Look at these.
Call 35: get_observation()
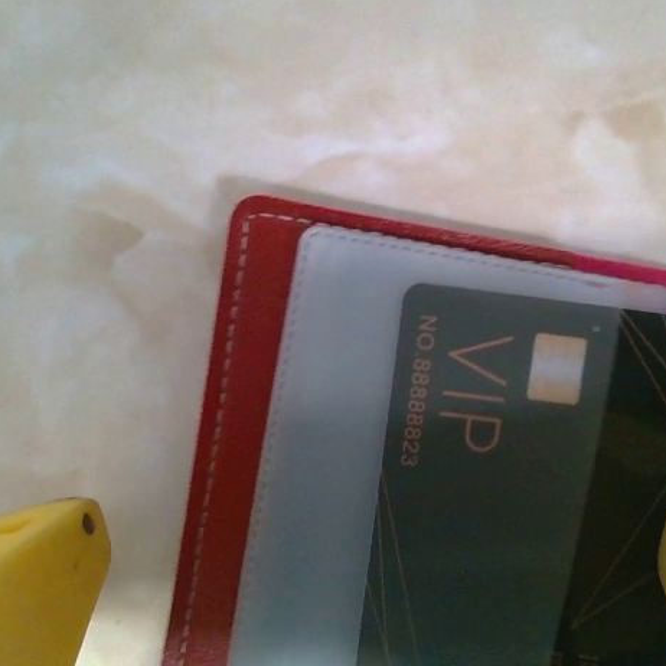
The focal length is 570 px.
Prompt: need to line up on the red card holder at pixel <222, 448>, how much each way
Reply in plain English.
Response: 1.1 in to the left and 0.4 in up, roughly.

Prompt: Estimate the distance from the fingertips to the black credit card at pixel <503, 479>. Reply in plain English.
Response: 0.9 in, roughly.

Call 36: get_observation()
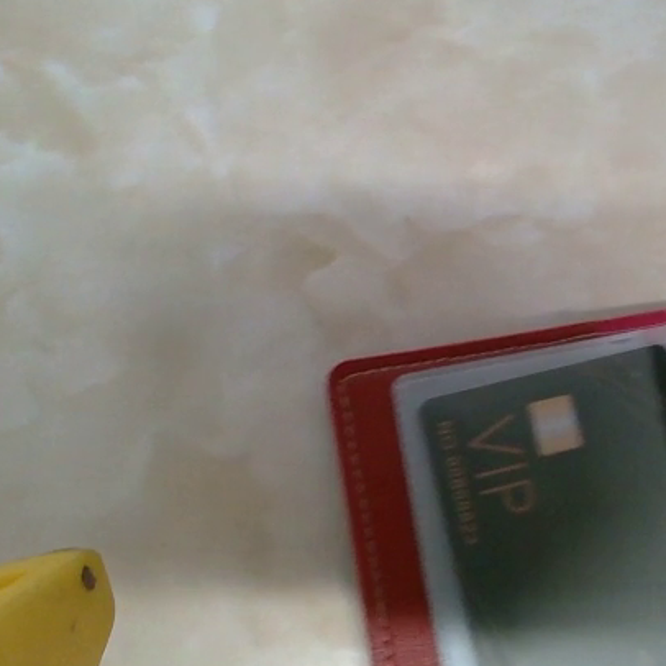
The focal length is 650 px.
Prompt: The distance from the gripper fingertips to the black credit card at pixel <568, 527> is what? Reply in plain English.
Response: Close to 1.8 in.

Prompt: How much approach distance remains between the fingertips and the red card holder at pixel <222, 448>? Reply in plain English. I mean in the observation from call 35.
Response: About 0.4 in.

